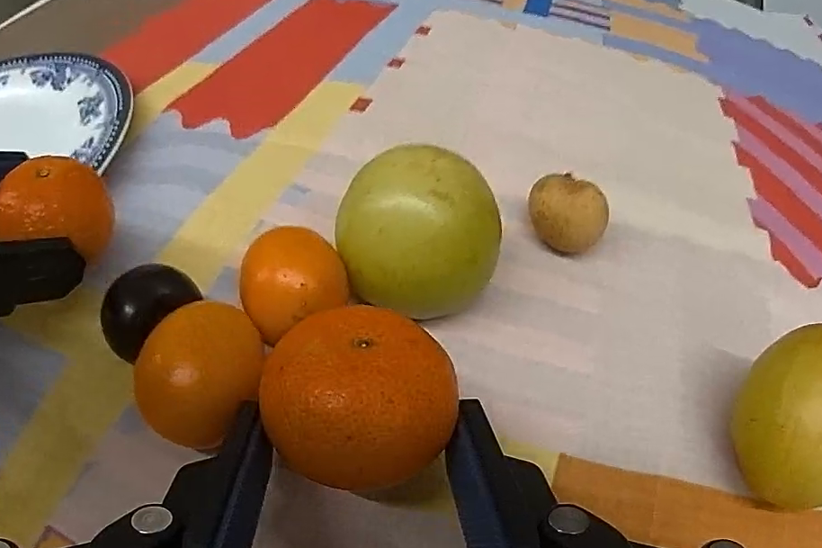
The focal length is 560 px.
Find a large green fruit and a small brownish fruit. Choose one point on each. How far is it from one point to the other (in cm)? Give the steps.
Large green fruit: pixel (417, 232), depth ≈ 13.9 cm
Small brownish fruit: pixel (568, 212), depth ≈ 16.8 cm
Offset across the image ≈ 5.3 cm
Depth offset = 16.8 - 13.9 = 2.9 cm
Total distance = √(offset across the image² + depth offset²) = √(5.3² + 2.9²) = 6.0 cm
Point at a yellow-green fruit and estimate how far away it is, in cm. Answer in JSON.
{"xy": [809, 415], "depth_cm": 9.6}
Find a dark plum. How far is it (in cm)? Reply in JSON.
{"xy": [147, 310], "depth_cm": 13.8}
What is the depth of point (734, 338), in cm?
15.5
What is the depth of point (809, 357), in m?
0.10
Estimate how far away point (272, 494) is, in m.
0.13
